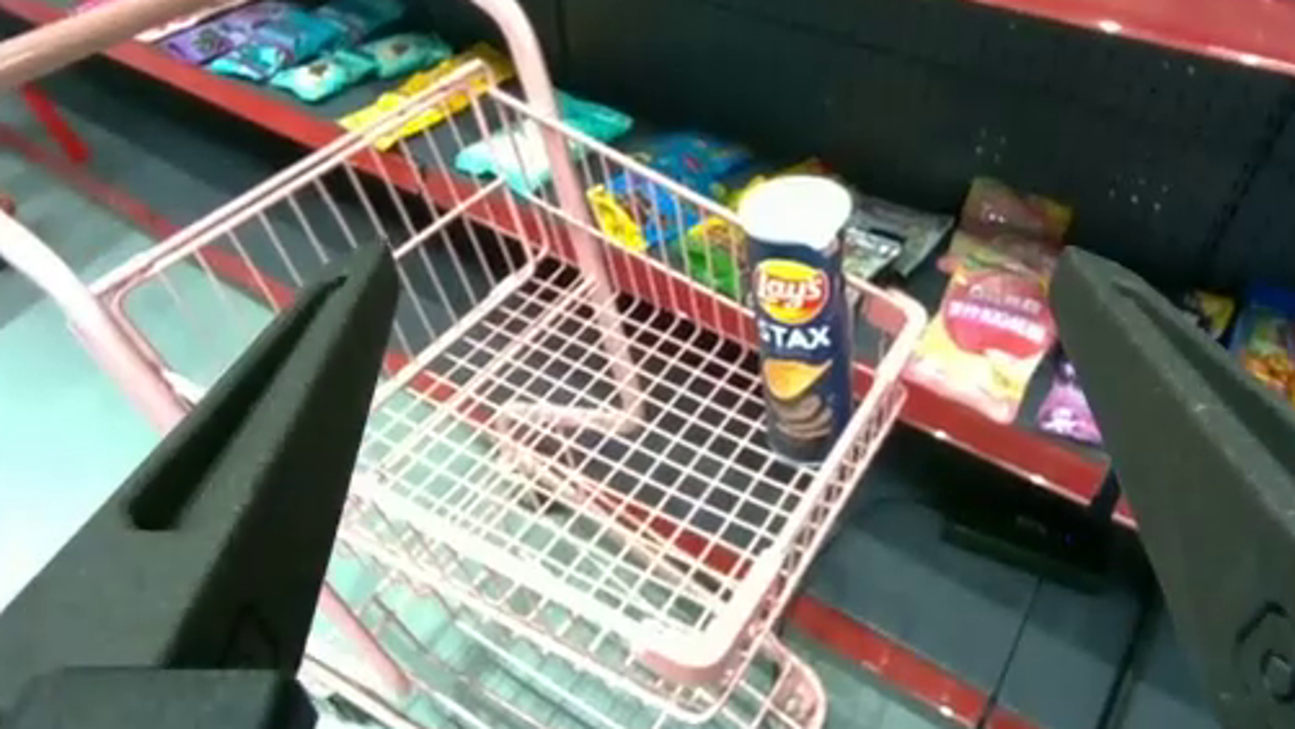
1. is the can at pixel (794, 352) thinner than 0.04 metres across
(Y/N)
N
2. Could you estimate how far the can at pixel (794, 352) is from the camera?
Maybe 0.55 metres.
